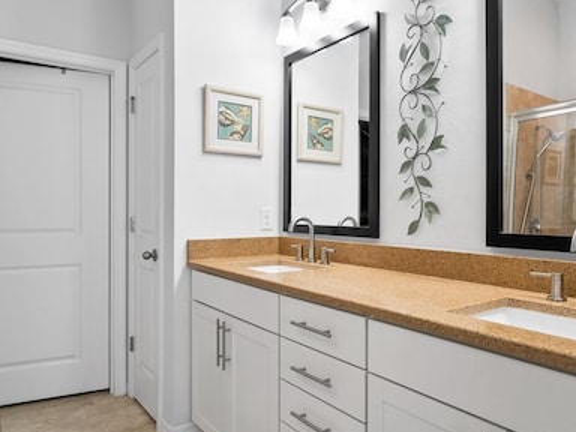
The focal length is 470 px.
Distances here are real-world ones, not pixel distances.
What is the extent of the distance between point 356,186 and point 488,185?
697 mm

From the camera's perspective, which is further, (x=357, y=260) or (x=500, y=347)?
(x=357, y=260)

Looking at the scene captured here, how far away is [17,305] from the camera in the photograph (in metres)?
2.76

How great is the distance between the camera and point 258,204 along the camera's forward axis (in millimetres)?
2548

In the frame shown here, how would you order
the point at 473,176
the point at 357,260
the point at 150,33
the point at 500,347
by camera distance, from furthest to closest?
the point at 150,33 > the point at 357,260 > the point at 473,176 > the point at 500,347

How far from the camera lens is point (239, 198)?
2483 millimetres

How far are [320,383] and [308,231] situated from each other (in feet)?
3.68

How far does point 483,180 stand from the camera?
1594mm

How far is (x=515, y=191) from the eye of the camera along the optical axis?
4.87 feet

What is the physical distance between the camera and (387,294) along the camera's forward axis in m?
1.37

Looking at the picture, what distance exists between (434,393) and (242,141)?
1.73 meters

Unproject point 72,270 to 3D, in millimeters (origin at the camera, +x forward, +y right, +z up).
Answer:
(2874, -1248, -322)

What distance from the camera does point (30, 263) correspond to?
2785 millimetres

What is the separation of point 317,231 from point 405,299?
1114mm

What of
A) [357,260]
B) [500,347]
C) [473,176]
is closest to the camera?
[500,347]

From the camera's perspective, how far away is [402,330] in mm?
1121

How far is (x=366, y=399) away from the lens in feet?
4.02

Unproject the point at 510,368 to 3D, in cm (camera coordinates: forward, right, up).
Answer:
(88, 43, -29)

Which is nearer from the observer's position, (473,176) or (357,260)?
(473,176)

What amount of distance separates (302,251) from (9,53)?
1.88 meters

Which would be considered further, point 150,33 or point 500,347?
point 150,33

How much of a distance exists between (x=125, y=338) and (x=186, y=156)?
49.9 inches

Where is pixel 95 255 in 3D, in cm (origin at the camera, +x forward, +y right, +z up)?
(292, -114, -24)
